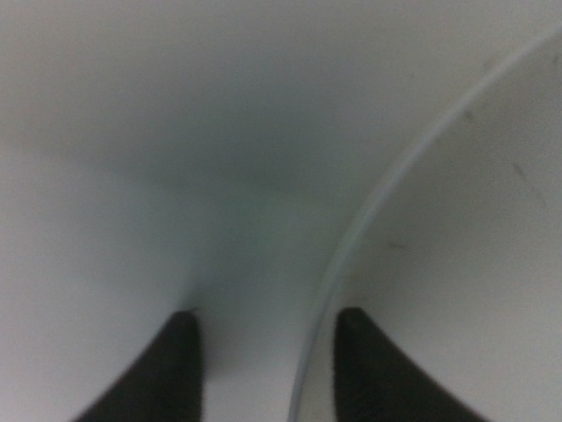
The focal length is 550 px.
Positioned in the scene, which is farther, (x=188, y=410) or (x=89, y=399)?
(x=89, y=399)

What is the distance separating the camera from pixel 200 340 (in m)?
0.117

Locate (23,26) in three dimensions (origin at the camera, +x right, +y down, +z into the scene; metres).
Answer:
(-0.050, -0.036, 0.104)

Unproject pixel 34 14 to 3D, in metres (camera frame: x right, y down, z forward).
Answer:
(-0.047, -0.038, 0.105)

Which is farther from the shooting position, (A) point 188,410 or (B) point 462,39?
(B) point 462,39

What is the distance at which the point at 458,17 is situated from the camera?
123 millimetres

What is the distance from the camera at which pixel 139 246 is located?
0.118m

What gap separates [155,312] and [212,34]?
61 millimetres

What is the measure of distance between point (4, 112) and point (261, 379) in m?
0.081

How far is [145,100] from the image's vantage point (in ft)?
0.369

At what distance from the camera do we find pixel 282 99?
11.8 centimetres

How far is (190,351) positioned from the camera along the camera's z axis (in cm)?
10.3

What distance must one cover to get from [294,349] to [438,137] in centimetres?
5.8

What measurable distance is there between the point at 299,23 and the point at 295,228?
44 mm

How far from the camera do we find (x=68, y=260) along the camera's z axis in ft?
0.379

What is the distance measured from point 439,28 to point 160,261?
79 mm

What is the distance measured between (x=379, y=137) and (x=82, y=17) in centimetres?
6.6

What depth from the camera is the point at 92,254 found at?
0.382 ft

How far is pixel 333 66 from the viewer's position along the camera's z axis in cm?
11.9

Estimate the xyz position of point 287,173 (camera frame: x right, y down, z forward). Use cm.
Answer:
(0.1, -0.8, 12.0)
